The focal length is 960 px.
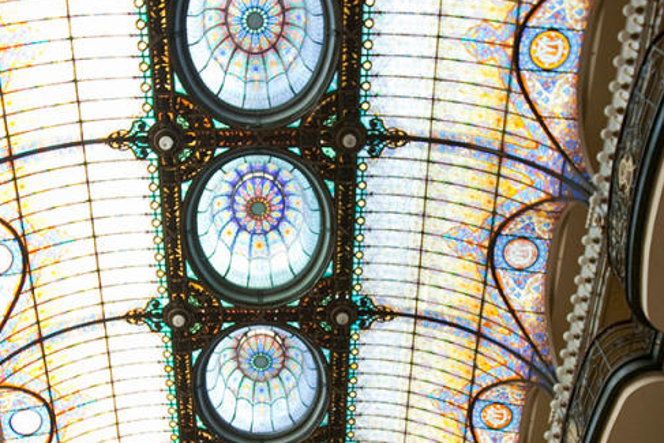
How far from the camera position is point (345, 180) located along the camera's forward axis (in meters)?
18.3

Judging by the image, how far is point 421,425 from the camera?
863 inches

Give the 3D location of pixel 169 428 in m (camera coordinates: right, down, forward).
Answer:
(-3.72, 4.75, 21.60)

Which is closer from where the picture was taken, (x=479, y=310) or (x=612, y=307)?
(x=612, y=307)

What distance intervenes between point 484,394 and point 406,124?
638 cm

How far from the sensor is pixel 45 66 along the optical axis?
16613 millimetres

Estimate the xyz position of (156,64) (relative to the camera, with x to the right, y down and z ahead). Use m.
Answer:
(-3.10, -2.75, 16.91)

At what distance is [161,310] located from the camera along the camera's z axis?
64.7 ft

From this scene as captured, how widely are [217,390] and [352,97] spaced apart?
7689 millimetres

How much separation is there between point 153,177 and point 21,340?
450cm

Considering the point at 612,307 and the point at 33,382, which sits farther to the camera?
the point at 33,382

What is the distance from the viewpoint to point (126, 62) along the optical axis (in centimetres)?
1693

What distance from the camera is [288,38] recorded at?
17.3 metres

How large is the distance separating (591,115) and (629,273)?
13.7ft

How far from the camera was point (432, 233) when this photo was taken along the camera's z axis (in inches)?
754

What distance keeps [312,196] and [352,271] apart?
185cm

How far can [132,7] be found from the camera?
53.6ft

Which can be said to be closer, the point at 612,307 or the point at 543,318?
the point at 612,307

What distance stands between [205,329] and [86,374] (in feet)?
9.55

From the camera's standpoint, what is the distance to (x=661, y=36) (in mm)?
12807

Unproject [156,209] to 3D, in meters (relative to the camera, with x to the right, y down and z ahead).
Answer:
(-3.40, -0.24, 18.38)
